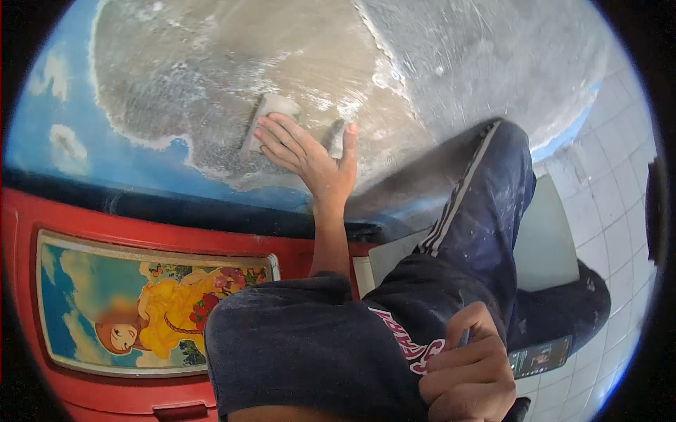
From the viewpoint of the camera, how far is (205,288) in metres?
0.333

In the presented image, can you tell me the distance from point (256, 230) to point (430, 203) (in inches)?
26.54

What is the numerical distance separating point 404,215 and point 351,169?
2.157 feet

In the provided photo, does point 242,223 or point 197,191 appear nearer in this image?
point 197,191

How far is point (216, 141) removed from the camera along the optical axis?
0.271m

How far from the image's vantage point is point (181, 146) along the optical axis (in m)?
0.254

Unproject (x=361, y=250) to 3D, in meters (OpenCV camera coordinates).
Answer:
(0.104, 0.137, 0.772)

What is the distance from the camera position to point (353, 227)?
825mm

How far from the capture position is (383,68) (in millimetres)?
216

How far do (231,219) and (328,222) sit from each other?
0.317 metres

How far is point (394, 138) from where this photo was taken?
0.369 metres

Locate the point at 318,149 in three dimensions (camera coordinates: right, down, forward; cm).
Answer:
(-2.0, -8.9, 29.7)

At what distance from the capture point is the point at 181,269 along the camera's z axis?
30.8 cm

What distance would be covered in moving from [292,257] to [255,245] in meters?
0.089

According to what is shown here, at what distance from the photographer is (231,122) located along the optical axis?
9.79 inches

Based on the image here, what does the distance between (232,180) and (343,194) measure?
222 mm

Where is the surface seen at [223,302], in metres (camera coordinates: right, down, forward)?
(-0.117, 0.097, 0.197)

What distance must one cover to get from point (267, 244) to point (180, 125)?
33.3cm

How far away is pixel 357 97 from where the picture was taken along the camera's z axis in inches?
10.17
